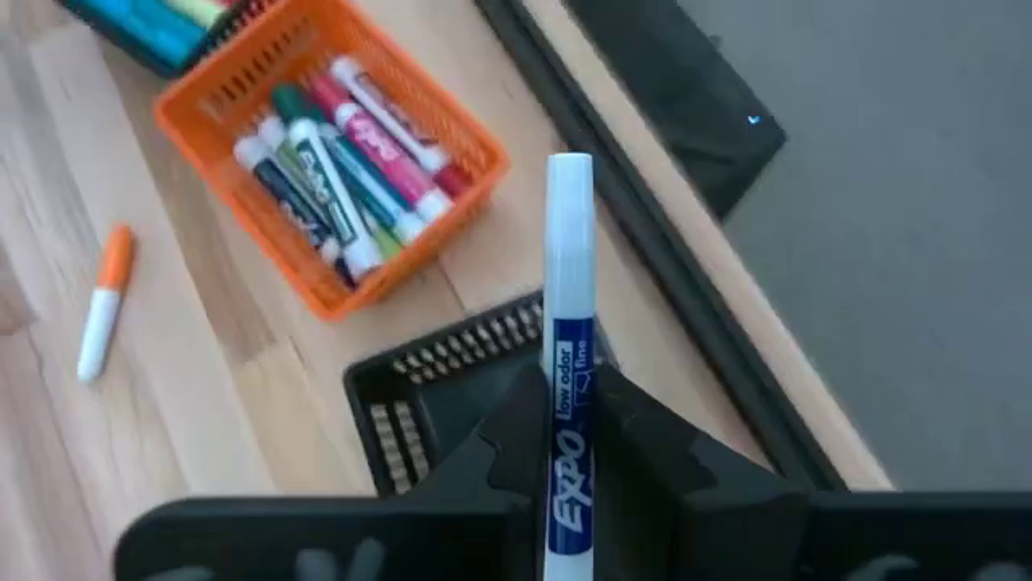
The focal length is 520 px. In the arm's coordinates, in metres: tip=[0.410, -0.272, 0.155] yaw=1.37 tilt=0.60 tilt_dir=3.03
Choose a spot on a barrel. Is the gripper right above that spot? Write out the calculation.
Barrel: pixel (566, 410)
Going straight down, the gripper lands at: (559, 402)
Error right in the image: about -0.001 m
Error up in the image: about -0.006 m
Image right, in the arm's axes = (cos(yaw), sin(yaw)) = (cos(1.37), sin(1.37)) = (0.199, 0.980)
Image up, in the arm's axes = (-sin(yaw), cos(yaw)) = (-0.980, 0.199)
Move = error right * image right + error up * image up = -0.001 * (0.199, 0.980) + (-0.006) * (-0.980, 0.199) = (0.006, -0.002) m
New position = tip + move = (0.410, -0.272) + (0.006, -0.002) = (0.416, -0.274) m
Length of the move = sqrt(0.006^2 + (-0.002)^2) = 0.006 m
Lined up (within 0.02 m)? 0.006 < 0.02, so yes
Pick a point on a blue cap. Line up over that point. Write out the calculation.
Blue cap: pixel (568, 291)
Going straight down, the gripper lands at: (559, 402)
Error right in the image: about 0.000 m
Error up in the image: about 0.015 m
Image right, in the arm's axes = (cos(yaw), sin(yaw)) = (cos(1.37), sin(1.37)) = (0.199, 0.980)
Image up, in the arm's axes = (-sin(yaw), cos(yaw)) = (-0.980, 0.199)
Move = error right * image right + error up * image up = 0.000 * (0.199, 0.980) + 0.015 * (-0.980, 0.199) = (-0.015, 0.003) m
New position = tip + move = (0.410, -0.272) + (-0.015, 0.003) = (0.395, -0.269) m
Length of the move = sqrt((-0.015)^2 + 0.003^2) = 0.015 m
Lined up before the move (within 0.02 m)? 0.015 < 0.02, so yes
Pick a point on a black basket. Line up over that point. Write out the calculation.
Black basket: pixel (460, 380)
Going straight down, the gripper lands at: (559, 402)
Error right in the image: about -0.050 m
Error up in the image: about 0.011 m
Image right, in the arm's axes = (cos(yaw), sin(yaw)) = (cos(1.37), sin(1.37)) = (0.199, 0.980)
Image up, in the arm's axes = (-sin(yaw), cos(yaw)) = (-0.980, 0.199)
Move = error right * image right + error up * image up = -0.050 * (0.199, 0.980) + 0.011 * (-0.980, 0.199) = (-0.021, -0.047) m
New position = tip + move = (0.410, -0.272) + (-0.021, -0.047) = (0.389, -0.319) m
Length of the move = sqrt((-0.021)^2 + (-0.047)^2) = 0.051 m
Lined up before the move (within 0.02 m)? 0.051 >= 0.02, so no
